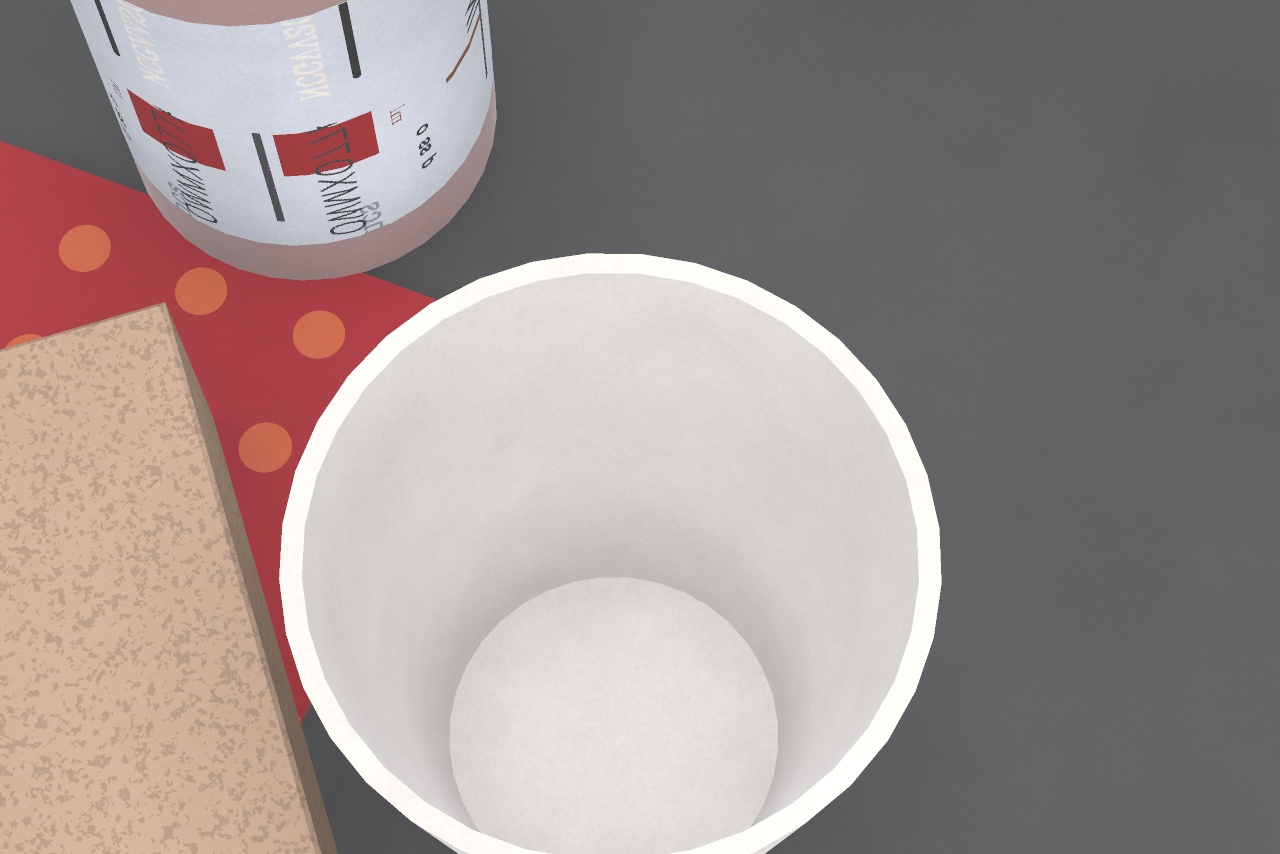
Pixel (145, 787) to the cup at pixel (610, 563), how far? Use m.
0.095 metres
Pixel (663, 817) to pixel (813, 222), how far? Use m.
0.115 metres
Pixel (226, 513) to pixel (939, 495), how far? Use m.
0.129 metres
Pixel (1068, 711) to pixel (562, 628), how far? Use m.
0.088 metres
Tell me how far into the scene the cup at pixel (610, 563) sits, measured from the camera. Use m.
0.432 metres
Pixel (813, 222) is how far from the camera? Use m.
0.466 metres
